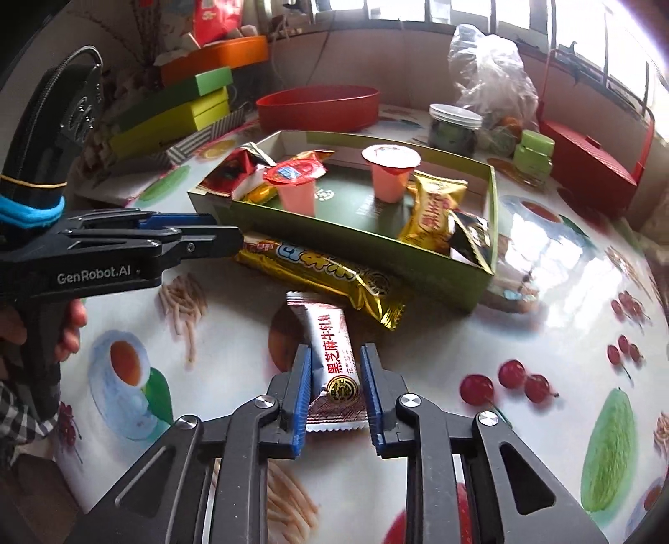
farther from lens, point <237, 193> or point <317, 230>	Point <237, 193>.
camera depth of point <164, 234>	4in.
relative depth point <254, 234> wrt point <373, 254>	1in.
